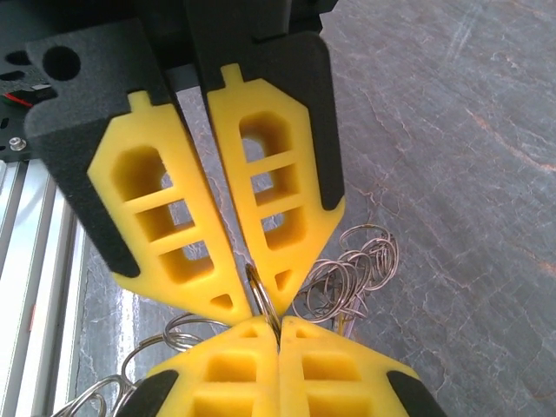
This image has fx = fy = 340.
1. farther from camera: point (219, 326) or point (159, 370)?
Point (219, 326)
2. Find the depth of point (19, 393). Report lengths in cm. Round it. Don't use digits.
Twenty-two centimetres
3. checking depth order, point (93, 138) or point (486, 241) nearer the camera?
Point (93, 138)
4. Under 10 centimetres from the camera, point (112, 52)?
Yes
5. What is the distance between the camera and point (299, 94), in cm? Round it. Don't use digits.
Seven centimetres
